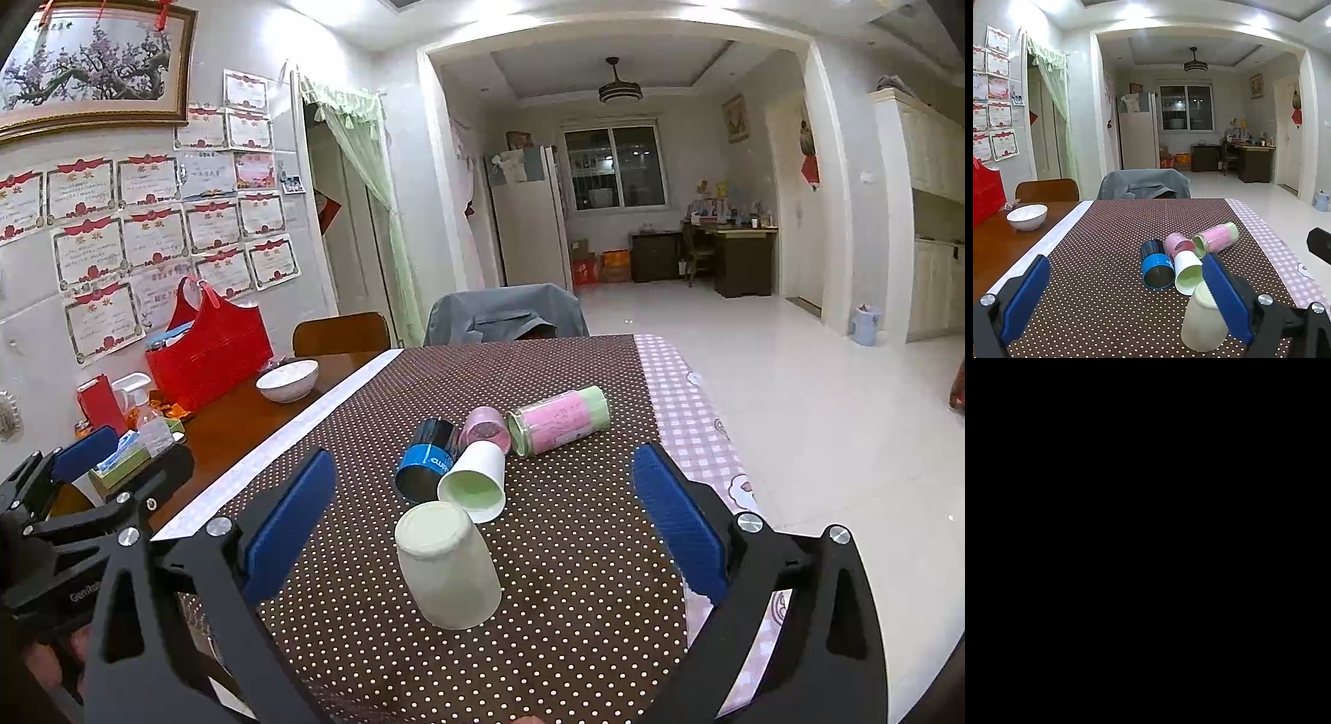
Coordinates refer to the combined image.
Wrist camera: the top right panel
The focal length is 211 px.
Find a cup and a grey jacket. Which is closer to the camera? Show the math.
Cup: pixel (1202, 322), depth ≈ 22.9 cm
Grey jacket: pixel (1144, 184), depth ≈ 115.9 cm
Depths: 22.9 < 115.9
Answer: cup
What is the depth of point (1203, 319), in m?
0.227
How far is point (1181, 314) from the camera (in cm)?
32.5
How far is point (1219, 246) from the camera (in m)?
0.464
